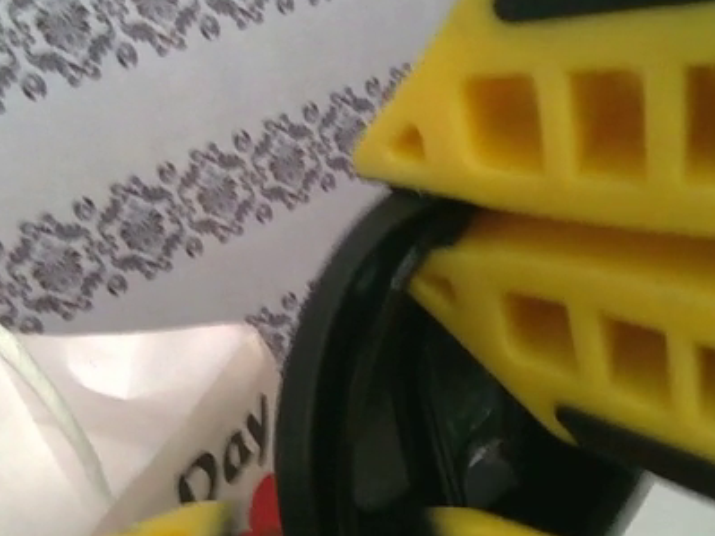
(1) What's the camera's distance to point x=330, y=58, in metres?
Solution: Depth: 0.52 m.
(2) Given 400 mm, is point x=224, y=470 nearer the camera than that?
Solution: yes
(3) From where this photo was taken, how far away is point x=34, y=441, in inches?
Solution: It's roughly 10 in from the lens.
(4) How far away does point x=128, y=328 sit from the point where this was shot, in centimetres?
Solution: The camera is 47 cm from point x=128, y=328.
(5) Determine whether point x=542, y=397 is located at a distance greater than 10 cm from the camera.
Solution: no
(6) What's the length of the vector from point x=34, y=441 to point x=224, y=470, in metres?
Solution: Close to 0.10 m.
